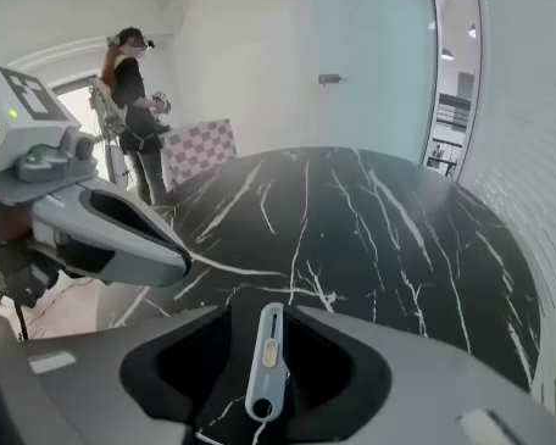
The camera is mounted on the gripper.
Question: Checking: how far is the point at (237,66) from my camera right now?
Answer: It's roughly 1578 mm from the lens.

Question: how far is it the point at (237,66) to the point at (181,105)
Answer: My estimate is 1233 mm.

Question: As seen in the photo, which lies farther from the camera: the point at (211,291) or the point at (151,67)?
Answer: The farther one is the point at (151,67).

